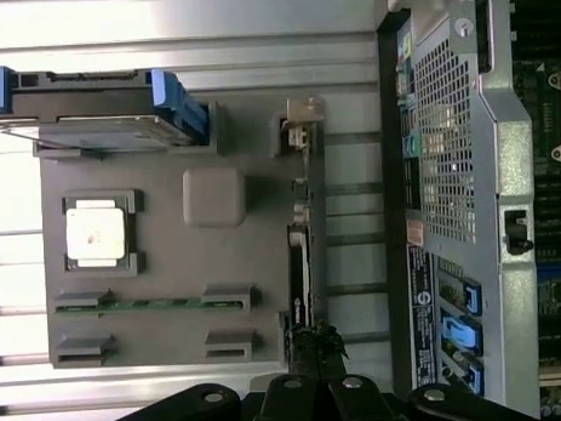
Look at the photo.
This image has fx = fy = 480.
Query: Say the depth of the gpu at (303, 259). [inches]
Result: 12
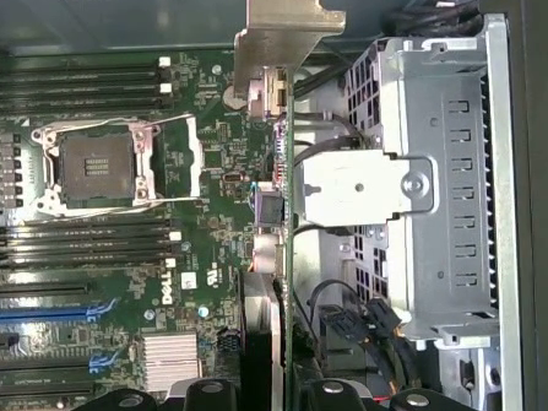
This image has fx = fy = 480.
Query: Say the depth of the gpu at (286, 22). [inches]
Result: 5
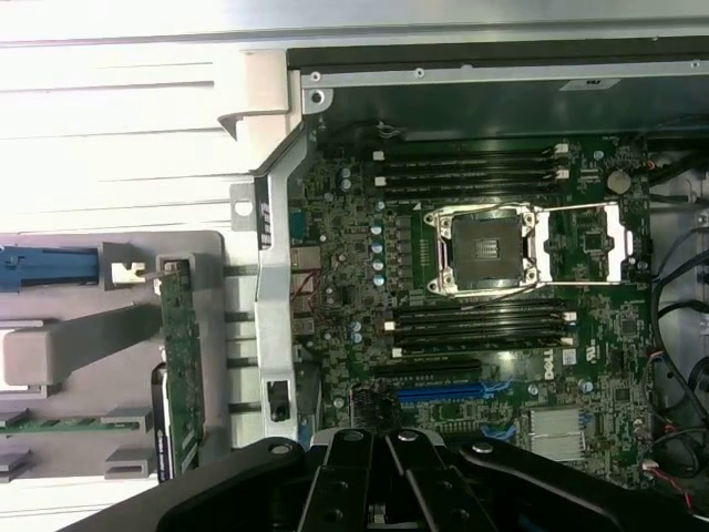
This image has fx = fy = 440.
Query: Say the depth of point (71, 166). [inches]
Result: 15
